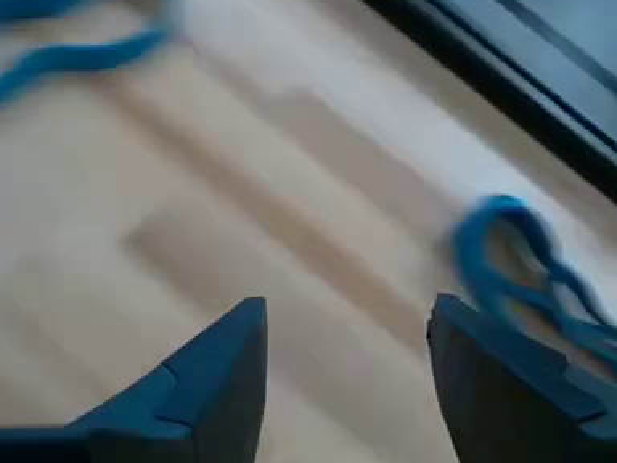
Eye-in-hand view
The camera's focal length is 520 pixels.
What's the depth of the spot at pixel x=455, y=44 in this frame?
27.5 centimeters
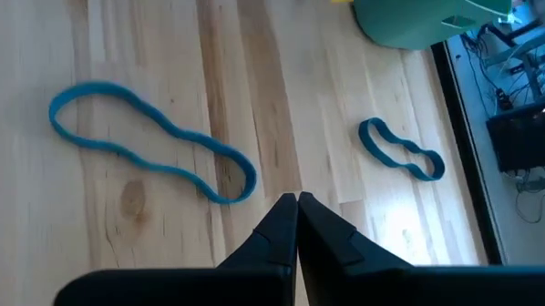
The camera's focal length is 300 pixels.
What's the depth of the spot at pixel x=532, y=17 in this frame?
284.5 centimeters
